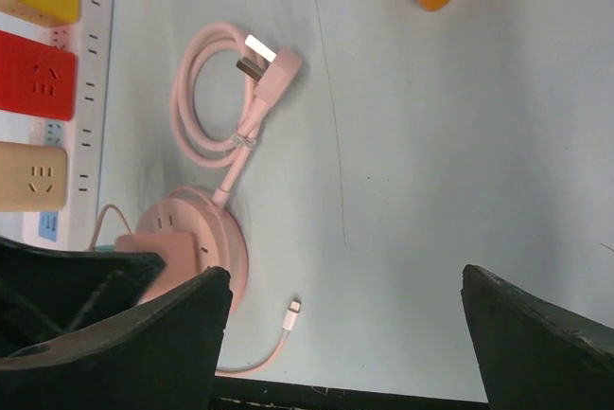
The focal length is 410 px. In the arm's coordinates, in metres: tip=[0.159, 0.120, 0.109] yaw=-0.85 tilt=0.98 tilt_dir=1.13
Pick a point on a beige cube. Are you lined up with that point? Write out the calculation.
Beige cube: pixel (10, 174)
Spot straight below the gripper: (435, 255)
Offset right in the image ≈ -0.324 m
Offset up in the image ≈ 0.058 m
Image right, in the arm's axes = (cos(yaw), sin(yaw)) = (cos(-0.85), sin(-0.85)) = (0.660, -0.751)
Image up, in the arm's axes = (-sin(yaw), cos(yaw)) = (0.751, 0.660)
Move = offset right * image right + offset up * image up = -0.324 * (0.660, -0.751) + 0.058 * (0.751, 0.660) = (-0.170, 0.282) m
Target = tip + move = (0.159, 0.120) + (-0.170, 0.282) = (-0.011, 0.402) m
Length of the move = sqrt((-0.170)^2 + 0.282^2) = 0.329 m
Lined up (within 0.02 m)? 0.329 >= 0.02, so no
